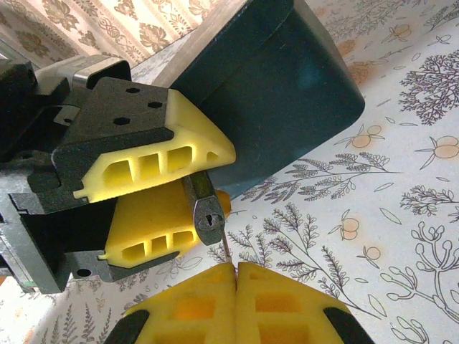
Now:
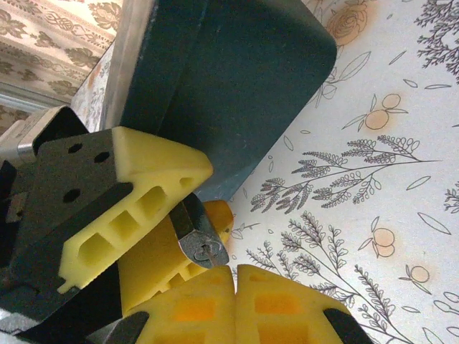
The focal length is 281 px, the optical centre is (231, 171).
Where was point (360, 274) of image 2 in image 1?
[325, 253]
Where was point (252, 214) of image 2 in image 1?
[242, 203]
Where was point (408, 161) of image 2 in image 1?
[379, 171]
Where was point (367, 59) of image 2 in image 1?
hidden
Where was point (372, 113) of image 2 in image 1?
[358, 136]
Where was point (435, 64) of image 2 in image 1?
[409, 110]
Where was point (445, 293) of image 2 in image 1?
[390, 267]
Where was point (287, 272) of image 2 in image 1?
[262, 251]
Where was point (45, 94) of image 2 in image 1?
hidden
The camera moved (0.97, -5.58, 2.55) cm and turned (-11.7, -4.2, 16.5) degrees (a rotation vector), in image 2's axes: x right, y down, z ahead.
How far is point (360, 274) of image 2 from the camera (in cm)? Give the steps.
Same point in image 1: (325, 253)
Lens distortion: small
Corrected for the turn = (325, 253) rotated by (11.7, 4.2, -16.5) degrees = (357, 163)
Shift in y = 163 - 274 = -111 px
Pixels from centre = 163 - 171 = -8 px
Depth = (focal length * move down - pixels from centre * move ahead) / shift = (281 * (-5.58) - (-8) * 2.55) / (-111) = (-1567.98 - (-20.4)) / (-111) = -1547.58 / (-111) = 13.9 cm
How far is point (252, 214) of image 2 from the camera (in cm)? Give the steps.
Same point in image 1: (242, 203)
Lens distortion: small
Corrected for the turn = (242, 203) rotated by (11.7, 4.2, -16.5) degrees = (263, 139)
Shift in y = 139 - 214 = -75 px
Pixels from centre = 139 - 171 = -32 px
Depth = (focal length * move down - pixels from centre * move ahead) / shift = (281 * (-5.58) - (-32) * 2.55) / (-75) = (-1567.98 - (-81.6)) / (-75) = -1486.38 / (-75) = 19.8 cm
